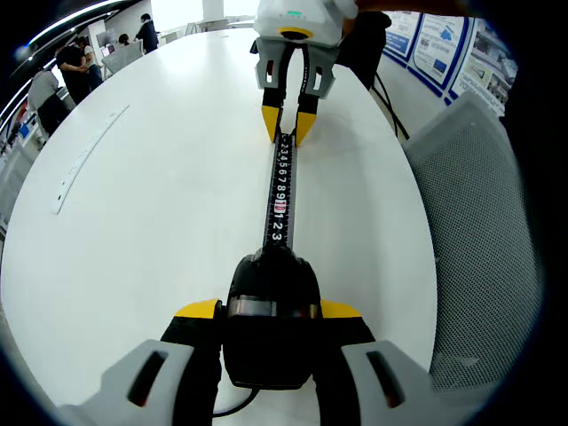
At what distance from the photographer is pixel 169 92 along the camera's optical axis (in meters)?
0.288

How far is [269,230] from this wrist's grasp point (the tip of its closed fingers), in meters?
0.068

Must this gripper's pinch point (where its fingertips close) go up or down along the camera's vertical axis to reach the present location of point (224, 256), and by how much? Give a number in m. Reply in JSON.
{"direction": "up", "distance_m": 0.024}

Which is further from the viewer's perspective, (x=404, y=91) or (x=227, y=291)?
(x=404, y=91)

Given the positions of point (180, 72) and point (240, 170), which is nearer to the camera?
point (240, 170)

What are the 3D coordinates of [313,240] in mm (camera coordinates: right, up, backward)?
(33, -22, -168)

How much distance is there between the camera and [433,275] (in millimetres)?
159

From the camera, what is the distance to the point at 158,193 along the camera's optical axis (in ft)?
0.577

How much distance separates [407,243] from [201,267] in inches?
8.47

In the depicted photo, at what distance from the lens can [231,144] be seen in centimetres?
21.5

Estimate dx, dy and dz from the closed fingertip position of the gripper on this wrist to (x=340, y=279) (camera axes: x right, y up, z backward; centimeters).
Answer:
(5.2, 0.3, -3.8)

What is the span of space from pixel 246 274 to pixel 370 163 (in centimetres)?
22.2

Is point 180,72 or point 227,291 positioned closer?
point 227,291

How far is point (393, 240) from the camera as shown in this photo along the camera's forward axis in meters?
0.175

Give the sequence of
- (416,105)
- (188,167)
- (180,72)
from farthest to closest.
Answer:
(416,105) > (180,72) > (188,167)

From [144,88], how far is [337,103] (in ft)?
1.597

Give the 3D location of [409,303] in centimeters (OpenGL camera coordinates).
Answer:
(13.8, -9.1, -14.4)

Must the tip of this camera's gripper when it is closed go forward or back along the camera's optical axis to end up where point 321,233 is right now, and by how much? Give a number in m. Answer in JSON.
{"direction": "forward", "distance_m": 0.056}

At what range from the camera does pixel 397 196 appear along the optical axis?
203 mm

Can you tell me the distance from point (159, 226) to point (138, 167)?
10.4 cm

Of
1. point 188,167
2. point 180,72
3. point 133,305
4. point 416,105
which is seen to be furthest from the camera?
point 416,105

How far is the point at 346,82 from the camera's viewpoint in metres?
0.366

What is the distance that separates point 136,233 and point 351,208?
0.228 meters

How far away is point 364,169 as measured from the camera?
0.217 meters

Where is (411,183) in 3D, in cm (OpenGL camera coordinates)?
(19.5, 4.9, -21.9)

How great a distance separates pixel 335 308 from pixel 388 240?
0.122 meters

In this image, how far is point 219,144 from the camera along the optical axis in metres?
0.214
